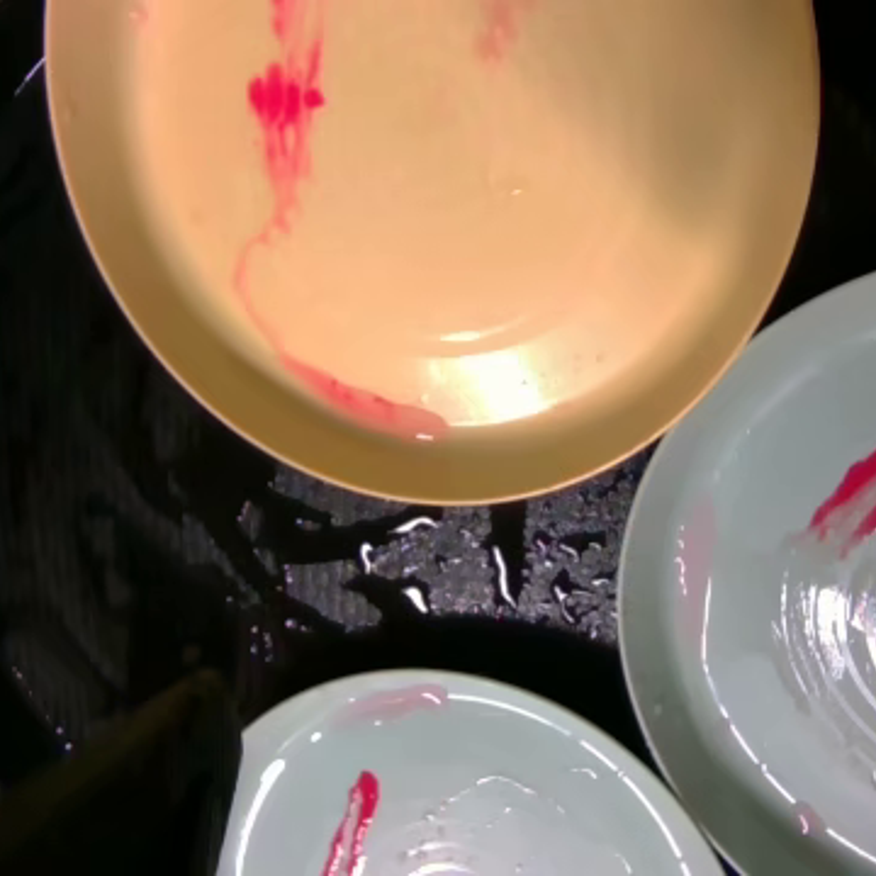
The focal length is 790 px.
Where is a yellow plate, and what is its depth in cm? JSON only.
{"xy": [441, 205], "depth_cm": 20.3}
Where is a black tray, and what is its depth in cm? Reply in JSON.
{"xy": [105, 551], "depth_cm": 26.0}
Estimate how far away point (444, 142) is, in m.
0.197
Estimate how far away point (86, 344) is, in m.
0.243
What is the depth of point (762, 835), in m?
0.217
